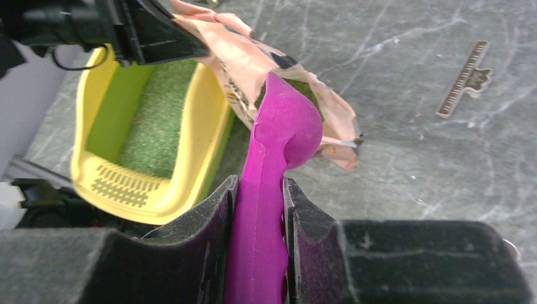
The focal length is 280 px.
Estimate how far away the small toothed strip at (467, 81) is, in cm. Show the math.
Real span ≈ 4.4 cm
Edge pixels: (458, 76), (483, 90)
Apparent span = √((483 − 458)² + (90 − 76)²) = 29 px
Depth = focal length × real span ÷ apparent span = 280 × 4.4 ÷ 29 = 42.5 cm
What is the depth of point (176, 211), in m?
0.432
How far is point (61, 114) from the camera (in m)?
0.680
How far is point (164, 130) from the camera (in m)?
0.558
